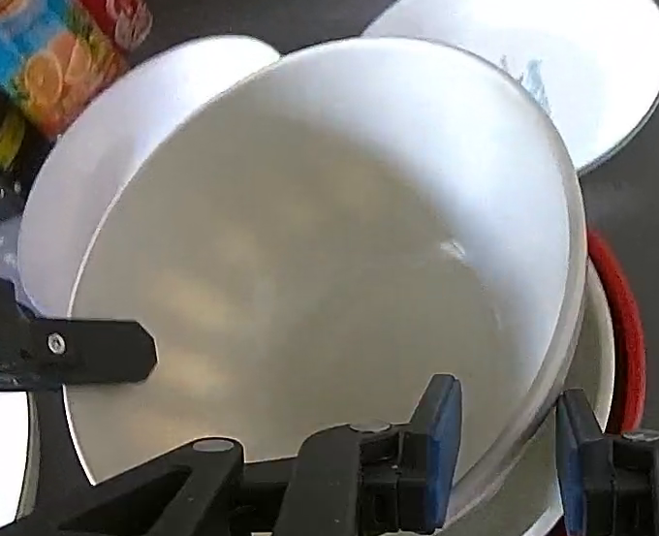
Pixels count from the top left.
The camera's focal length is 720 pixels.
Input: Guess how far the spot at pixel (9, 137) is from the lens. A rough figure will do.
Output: 50 centimetres
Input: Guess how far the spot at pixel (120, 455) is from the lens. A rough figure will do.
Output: 18 centimetres
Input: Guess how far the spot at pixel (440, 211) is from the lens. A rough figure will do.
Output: 20 centimetres
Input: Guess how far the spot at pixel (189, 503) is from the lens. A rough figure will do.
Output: 8 centimetres
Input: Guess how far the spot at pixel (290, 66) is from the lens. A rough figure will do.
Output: 20 centimetres
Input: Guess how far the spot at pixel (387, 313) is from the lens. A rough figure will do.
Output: 21 centimetres
